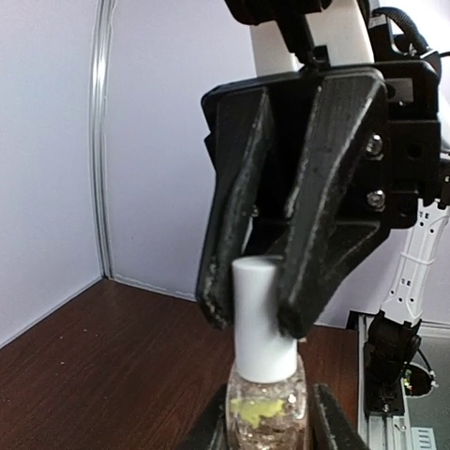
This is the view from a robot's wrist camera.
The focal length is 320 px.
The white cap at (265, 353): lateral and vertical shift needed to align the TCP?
left by 0.2cm, then up by 3.1cm
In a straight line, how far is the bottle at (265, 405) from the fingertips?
2.7cm
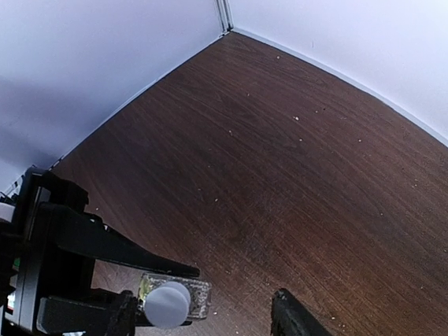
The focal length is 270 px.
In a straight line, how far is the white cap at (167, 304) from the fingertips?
1.7cm
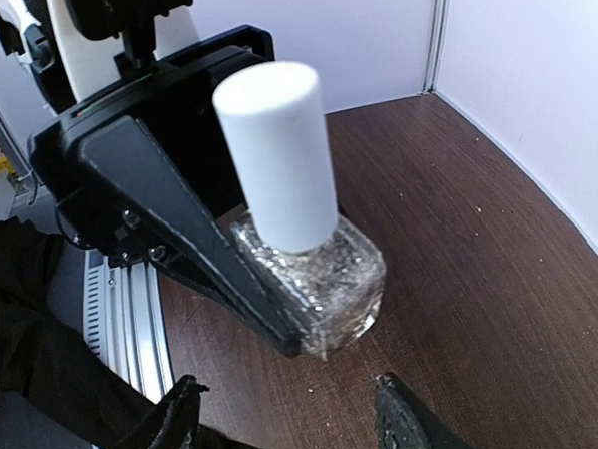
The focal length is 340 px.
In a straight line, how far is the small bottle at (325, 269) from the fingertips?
5.1cm
